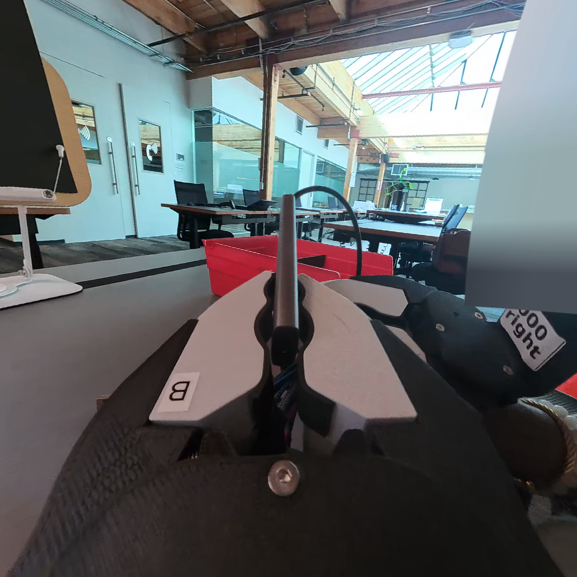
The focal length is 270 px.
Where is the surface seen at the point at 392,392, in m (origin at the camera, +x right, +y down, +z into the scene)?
(0.028, 0.028, 0.072)

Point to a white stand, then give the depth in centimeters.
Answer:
[21, 287], 45.7 centimeters

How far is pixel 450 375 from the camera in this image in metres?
0.150

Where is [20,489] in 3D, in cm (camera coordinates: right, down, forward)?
(-16.5, 12.4, 15.9)

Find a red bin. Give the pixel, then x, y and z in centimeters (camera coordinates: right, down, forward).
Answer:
(244, 263), at (-7.2, -4.0, 43.3)

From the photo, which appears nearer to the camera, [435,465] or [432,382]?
[435,465]

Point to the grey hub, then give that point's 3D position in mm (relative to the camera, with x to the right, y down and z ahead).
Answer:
(286, 252), at (-1, -15, 117)

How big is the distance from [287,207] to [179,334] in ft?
0.291

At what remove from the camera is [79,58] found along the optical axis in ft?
12.227

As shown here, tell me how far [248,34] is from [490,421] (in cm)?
597.2

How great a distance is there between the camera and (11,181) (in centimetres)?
39.6

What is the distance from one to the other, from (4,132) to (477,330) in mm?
636

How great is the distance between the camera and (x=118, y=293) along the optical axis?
18.81 inches

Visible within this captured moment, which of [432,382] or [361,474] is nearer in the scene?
[361,474]

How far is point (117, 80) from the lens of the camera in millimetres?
4173

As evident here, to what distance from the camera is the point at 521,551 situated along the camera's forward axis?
0.042 m

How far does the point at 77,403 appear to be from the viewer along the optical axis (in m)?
0.228

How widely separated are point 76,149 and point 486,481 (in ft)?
2.150

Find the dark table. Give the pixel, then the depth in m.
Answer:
(73, 338), 0.324 m

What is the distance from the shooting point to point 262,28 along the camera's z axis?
4.031 m

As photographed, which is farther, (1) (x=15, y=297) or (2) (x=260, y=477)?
(1) (x=15, y=297)
